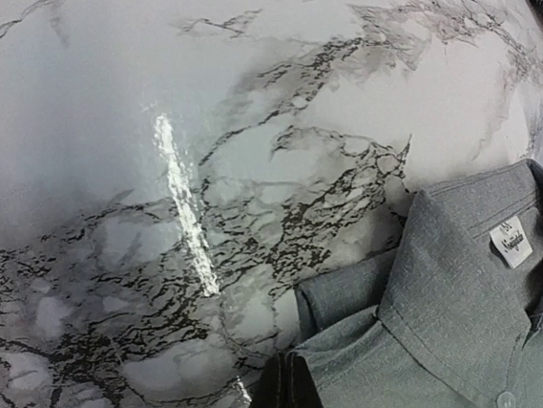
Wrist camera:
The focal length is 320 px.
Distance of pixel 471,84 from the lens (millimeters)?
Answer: Looks like 170 mm.
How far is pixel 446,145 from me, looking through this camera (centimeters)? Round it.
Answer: I'd say 15 cm.
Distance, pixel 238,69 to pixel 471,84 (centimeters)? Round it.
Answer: Best guess: 16 cm.
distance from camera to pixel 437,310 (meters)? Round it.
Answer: It's about 0.12 m away.
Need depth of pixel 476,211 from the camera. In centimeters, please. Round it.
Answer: I'd say 14 cm.
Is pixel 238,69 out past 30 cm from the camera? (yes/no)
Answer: No.
